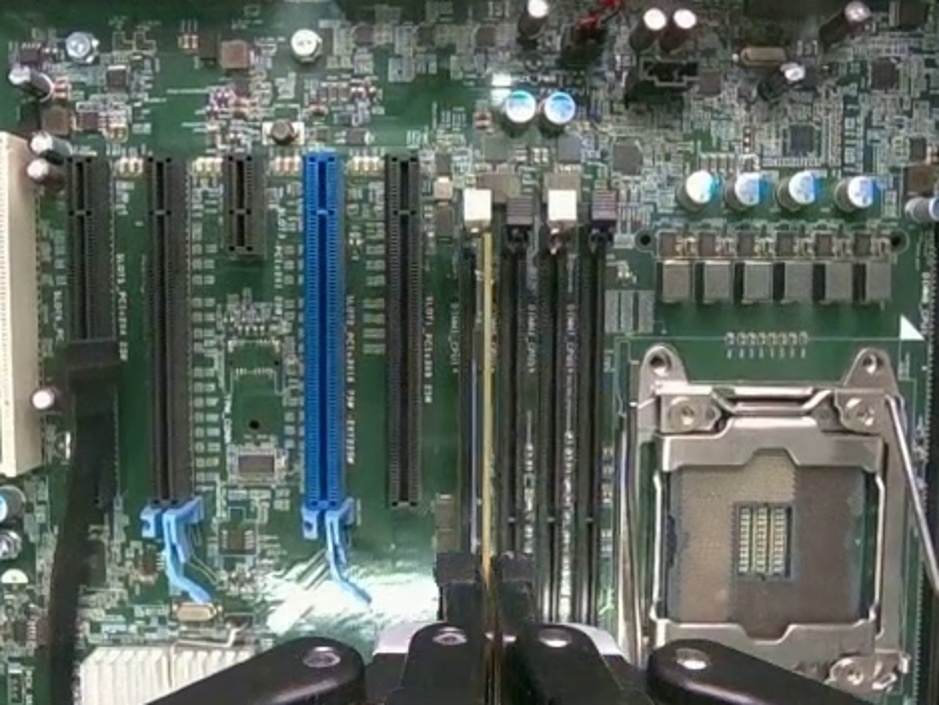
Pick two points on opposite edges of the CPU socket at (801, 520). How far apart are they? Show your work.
Real size ≈ 7.2 cm
Edges: (638, 517), (906, 522)
Size in pixels = √((906 - 638)² + (522 - 517)²) = 268 px
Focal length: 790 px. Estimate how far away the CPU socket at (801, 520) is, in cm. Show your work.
Depth = focal length · real size / size in pixels = 790 · 7.2 / 268 = 21.2 cm
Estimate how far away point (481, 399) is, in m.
0.20
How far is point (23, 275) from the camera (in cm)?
19.9
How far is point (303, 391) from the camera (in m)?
0.21
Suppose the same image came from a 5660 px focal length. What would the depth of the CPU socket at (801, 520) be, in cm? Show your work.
Depth = focal length · real size / size in pixels = 5660 · 7.2 / 268 = 152.1 cm
